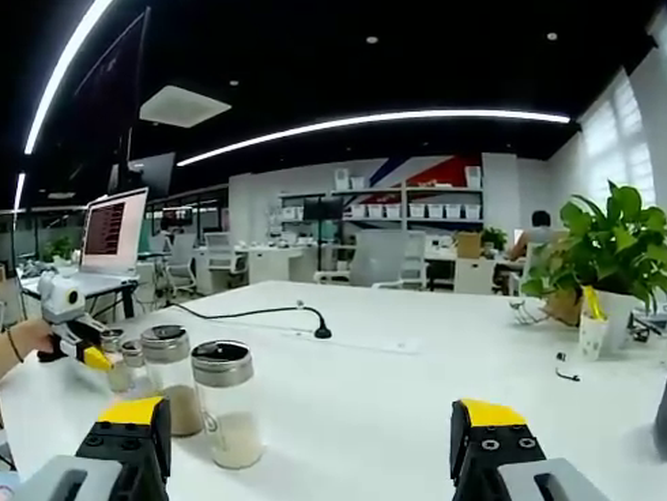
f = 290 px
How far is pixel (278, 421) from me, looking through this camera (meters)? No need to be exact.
0.30 meters

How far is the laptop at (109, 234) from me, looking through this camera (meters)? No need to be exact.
0.67 meters

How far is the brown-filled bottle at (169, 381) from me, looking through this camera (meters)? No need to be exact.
0.24 meters

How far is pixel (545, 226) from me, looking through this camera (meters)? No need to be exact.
2.20 meters

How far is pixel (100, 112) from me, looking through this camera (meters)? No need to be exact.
0.54 meters

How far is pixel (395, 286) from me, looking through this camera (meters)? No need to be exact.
1.73 meters

